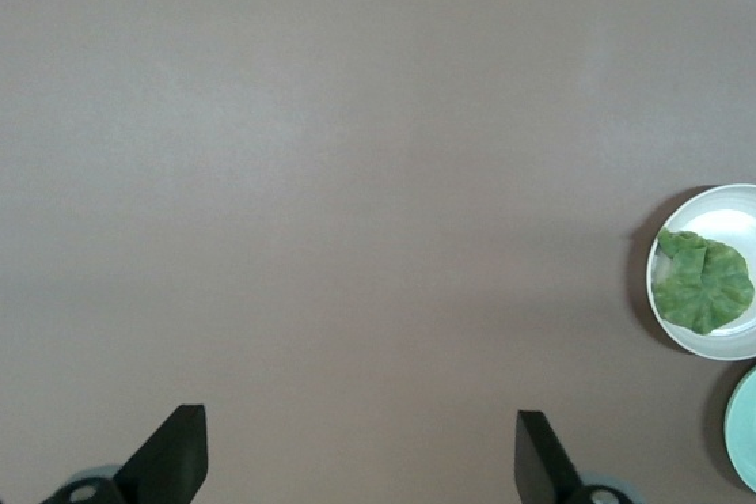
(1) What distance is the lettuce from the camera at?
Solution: 584 mm
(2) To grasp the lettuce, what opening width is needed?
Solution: 113 mm
